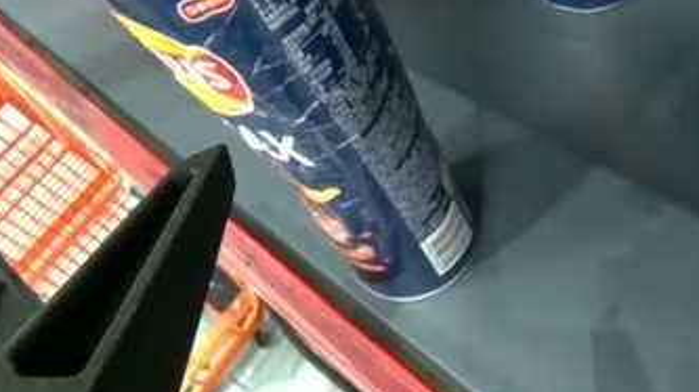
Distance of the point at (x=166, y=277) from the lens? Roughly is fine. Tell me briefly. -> Looks like 4 inches.
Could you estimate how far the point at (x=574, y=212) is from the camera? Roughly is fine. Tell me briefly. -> Looks like 12 inches.
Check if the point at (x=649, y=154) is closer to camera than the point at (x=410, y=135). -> no
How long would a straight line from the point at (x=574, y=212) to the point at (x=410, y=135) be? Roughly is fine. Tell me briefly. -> 4 inches
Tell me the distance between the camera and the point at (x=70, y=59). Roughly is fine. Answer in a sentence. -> It's roughly 20 inches from the lens.
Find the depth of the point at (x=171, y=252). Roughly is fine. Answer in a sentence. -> That's 4 inches.
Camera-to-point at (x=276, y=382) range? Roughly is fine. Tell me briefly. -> Estimated at 56 inches.
